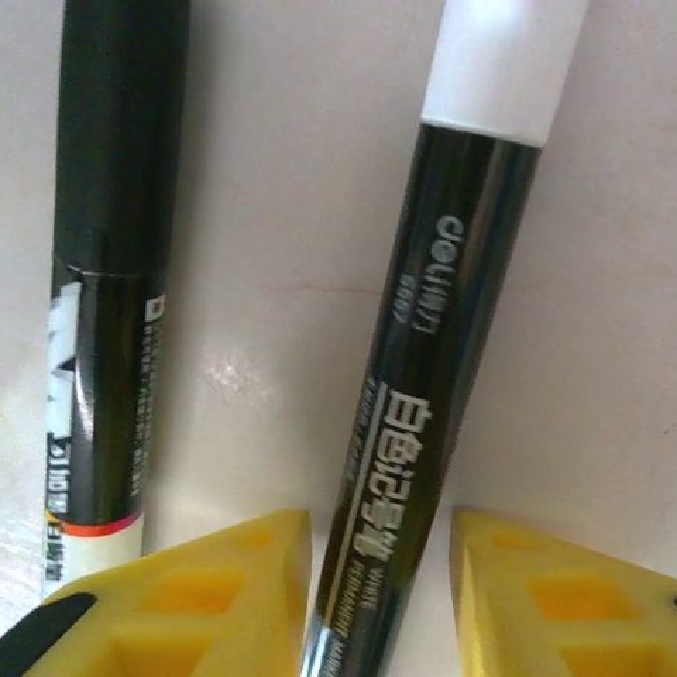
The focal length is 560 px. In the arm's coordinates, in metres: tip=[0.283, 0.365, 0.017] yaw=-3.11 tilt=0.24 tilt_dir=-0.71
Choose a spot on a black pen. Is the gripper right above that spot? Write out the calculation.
Black pen: pixel (405, 423)
Going straight down, the gripper lands at: (381, 536)
Offset right in the image ~ 0.006 m
Offset up in the image ~ 0.029 m
Image right, in the arm's axes = (cos(yaw), sin(yaw)) = (cos(-3.11), sin(-3.11)) = (-1.000, -0.032)
Image up, in the arm's axes = (-sin(yaw), cos(yaw)) = (0.032, -1.000)
Move = offset right * image right + offset up * image up = 0.006 * (-1.000, -0.032) + 0.029 * (0.032, -1.000) = (-0.005, -0.029) m
New position = tip + move = (0.283, 0.365) + (-0.005, -0.029) = (0.278, 0.336) m
Length of the move = sqrt((-0.005)**2 + (-0.029)**2) = 0.029 m
Lined up (within 0.02 m)? 0.029 >= 0.02, so no
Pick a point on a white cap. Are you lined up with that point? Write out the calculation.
White cap: pixel (504, 64)
Going straight down, the gripper lands at: (381, 536)
Offset right in the image ~ 0.015 m
Offset up in the image ~ 0.071 m
Image right, in the arm's axes = (cos(yaw), sin(yaw)) = (cos(-3.11), sin(-3.11)) = (-1.000, -0.032)
Image up, in the arm's axes = (-sin(yaw), cos(yaw)) = (0.032, -1.000)
Move = offset right * image right + offset up * image up = 0.015 * (-1.000, -0.032) + 0.071 * (0.032, -1.000) = (-0.013, -0.071) m
New position = tip + move = (0.283, 0.365) + (-0.013, -0.071) = (0.270, 0.294) m
Length of the move = sqrt((-0.013)**2 + (-0.071)**2) = 0.072 m
Lined up (within 0.02 m)? 0.072 >= 0.02, so no
